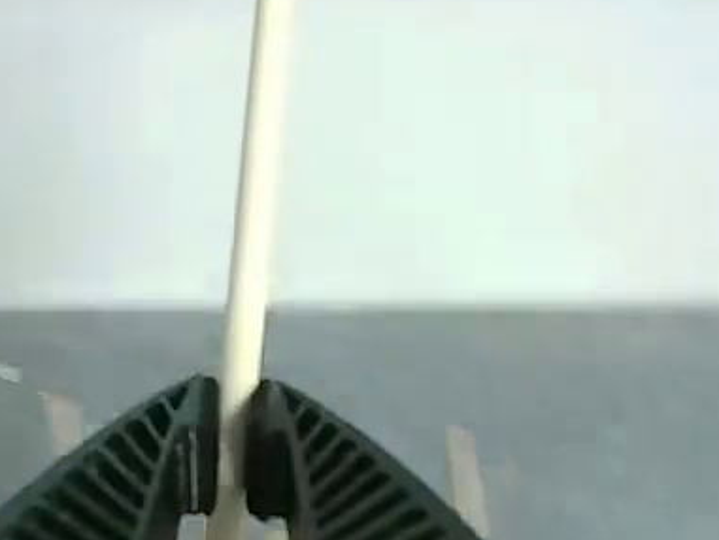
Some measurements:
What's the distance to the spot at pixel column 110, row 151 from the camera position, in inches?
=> 16.5 inches
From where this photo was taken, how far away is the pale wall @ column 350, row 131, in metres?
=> 0.421 metres
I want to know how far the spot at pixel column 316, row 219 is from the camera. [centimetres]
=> 46.0 centimetres
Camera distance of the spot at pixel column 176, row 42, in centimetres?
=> 37.8 centimetres
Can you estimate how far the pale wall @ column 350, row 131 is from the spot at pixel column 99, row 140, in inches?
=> 4.9 inches
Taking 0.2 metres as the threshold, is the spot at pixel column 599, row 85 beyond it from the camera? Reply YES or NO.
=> YES
